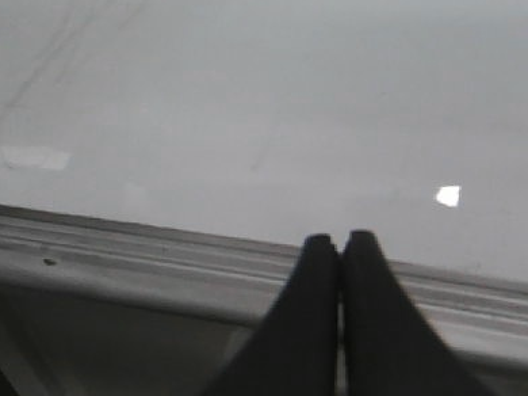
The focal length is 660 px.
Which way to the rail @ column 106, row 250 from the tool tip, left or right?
Left

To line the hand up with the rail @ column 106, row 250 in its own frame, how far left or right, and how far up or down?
6.0 centimeters to the left, 2.5 centimeters down

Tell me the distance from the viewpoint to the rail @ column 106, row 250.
Approximately 17.0 centimeters

